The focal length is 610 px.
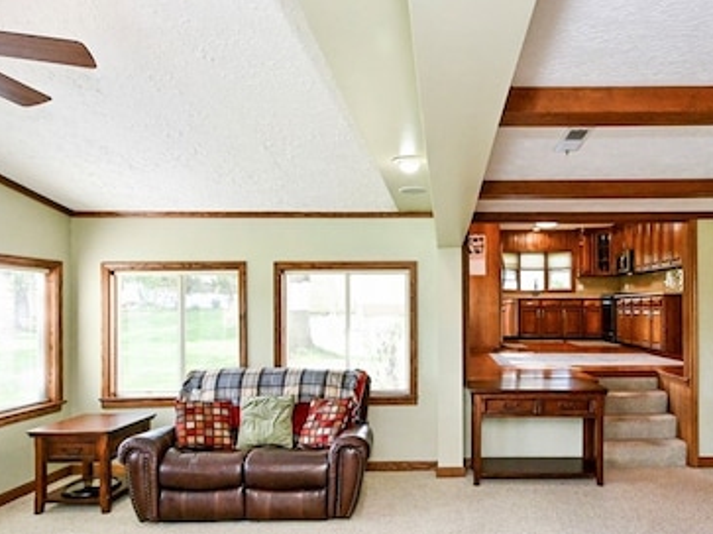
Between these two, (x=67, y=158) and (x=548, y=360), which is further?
(x=548, y=360)

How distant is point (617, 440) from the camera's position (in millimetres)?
5402

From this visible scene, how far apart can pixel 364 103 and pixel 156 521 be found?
11.2ft

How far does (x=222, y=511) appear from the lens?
4.31 metres

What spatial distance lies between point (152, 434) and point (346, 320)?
190 cm

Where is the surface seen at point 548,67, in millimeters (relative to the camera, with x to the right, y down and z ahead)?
(746, -766, 2286)

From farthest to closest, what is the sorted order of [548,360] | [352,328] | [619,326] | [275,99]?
[619,326] > [548,360] > [352,328] > [275,99]

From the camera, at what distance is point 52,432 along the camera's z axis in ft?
15.7

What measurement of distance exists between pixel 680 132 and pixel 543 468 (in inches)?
122

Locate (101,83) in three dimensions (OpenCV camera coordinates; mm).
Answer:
(-1339, -983, 3635)

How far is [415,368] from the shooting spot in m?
5.49

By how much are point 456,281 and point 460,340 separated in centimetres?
53

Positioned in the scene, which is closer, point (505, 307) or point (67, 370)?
point (67, 370)

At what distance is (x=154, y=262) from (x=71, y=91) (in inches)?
91.0

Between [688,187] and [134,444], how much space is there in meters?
4.27

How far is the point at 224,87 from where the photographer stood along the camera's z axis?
11.6ft

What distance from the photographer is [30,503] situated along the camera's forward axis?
5.03m

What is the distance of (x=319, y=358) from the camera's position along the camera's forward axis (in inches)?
227

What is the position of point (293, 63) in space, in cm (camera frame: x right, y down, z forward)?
(-29, -102, 324)

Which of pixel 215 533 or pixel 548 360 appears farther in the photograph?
pixel 548 360

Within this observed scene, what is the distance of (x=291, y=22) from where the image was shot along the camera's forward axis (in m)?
2.85

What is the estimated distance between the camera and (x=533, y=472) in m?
4.87

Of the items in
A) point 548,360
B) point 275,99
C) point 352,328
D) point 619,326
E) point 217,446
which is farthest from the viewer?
point 619,326
